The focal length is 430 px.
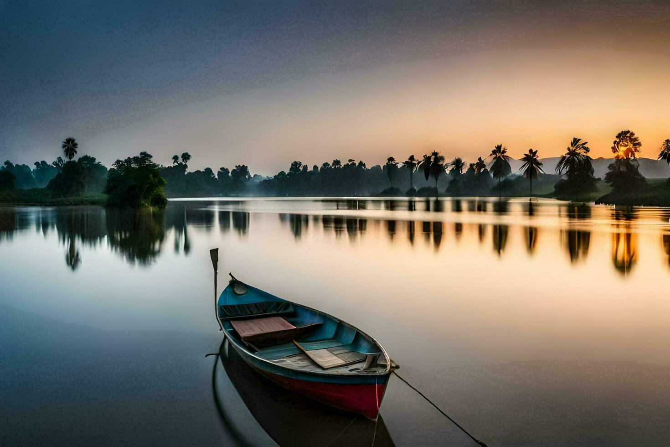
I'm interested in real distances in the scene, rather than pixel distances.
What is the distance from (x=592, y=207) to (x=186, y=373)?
85192mm

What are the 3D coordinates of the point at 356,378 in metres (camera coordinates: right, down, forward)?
(0.34, 2.43, 6.80)

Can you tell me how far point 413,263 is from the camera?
24.6 m

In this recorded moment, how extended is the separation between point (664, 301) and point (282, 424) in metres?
15.6

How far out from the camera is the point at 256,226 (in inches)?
1983

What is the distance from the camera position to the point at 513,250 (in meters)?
28.9

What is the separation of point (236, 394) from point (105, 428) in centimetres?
240

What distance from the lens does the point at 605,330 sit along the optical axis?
13.1m

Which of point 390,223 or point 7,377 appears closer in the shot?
point 7,377

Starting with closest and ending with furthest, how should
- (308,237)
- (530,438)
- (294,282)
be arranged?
1. (530,438)
2. (294,282)
3. (308,237)

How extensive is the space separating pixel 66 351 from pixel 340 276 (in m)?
12.6

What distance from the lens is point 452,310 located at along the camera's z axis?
602 inches

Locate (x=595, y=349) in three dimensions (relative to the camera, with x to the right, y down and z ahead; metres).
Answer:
(6.82, 3.30, 11.36)

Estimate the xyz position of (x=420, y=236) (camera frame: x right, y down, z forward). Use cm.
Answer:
(732, 111, 3697)

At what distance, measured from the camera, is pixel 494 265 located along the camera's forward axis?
2397 cm

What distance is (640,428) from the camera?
737 cm

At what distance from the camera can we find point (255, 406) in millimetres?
8438

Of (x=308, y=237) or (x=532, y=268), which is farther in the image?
(x=308, y=237)

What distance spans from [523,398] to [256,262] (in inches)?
795

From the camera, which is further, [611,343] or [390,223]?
[390,223]

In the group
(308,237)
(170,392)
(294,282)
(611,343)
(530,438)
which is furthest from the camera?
(308,237)

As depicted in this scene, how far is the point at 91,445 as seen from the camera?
7129 mm

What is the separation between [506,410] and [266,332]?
5.11m
